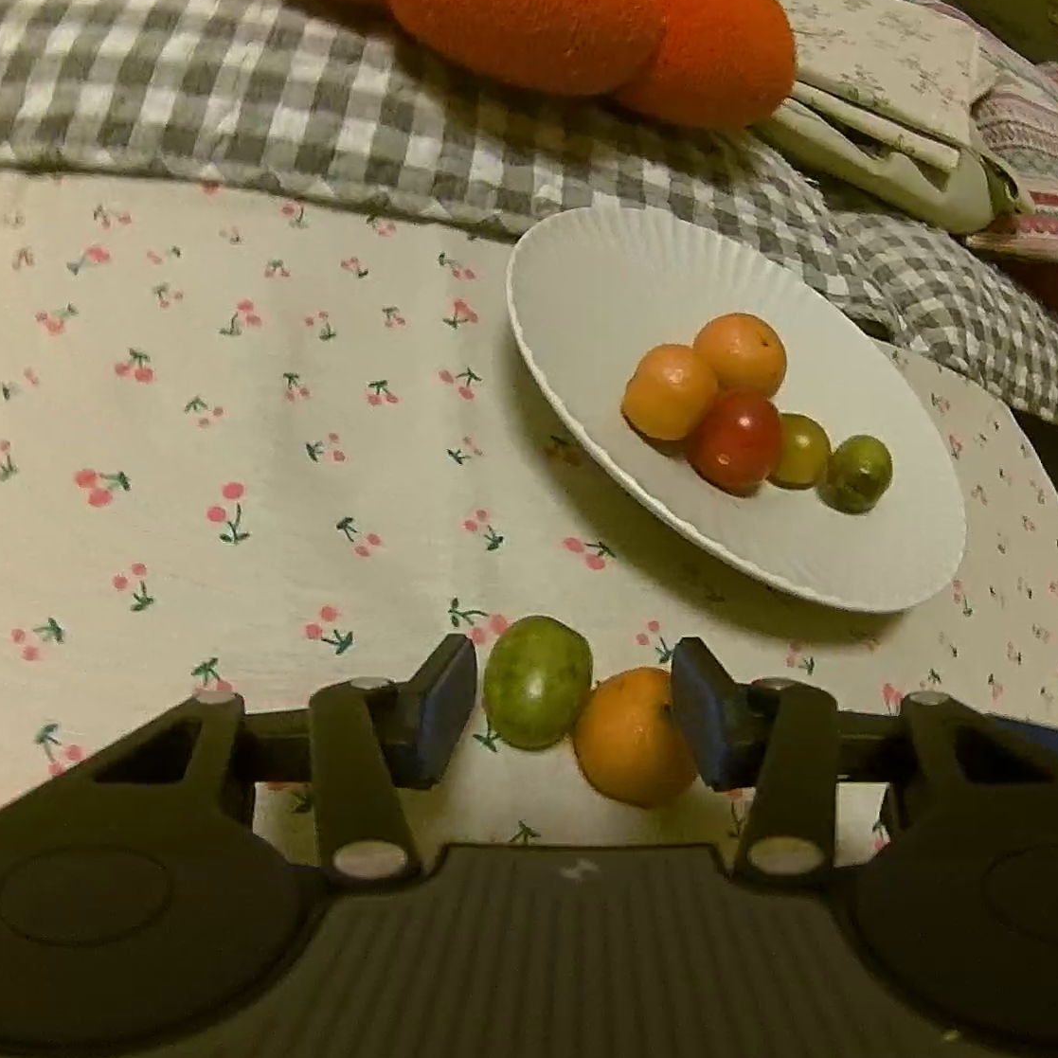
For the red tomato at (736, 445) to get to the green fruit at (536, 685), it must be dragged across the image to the left.
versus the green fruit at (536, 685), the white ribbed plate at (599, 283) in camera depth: farther
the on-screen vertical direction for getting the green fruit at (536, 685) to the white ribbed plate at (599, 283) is up
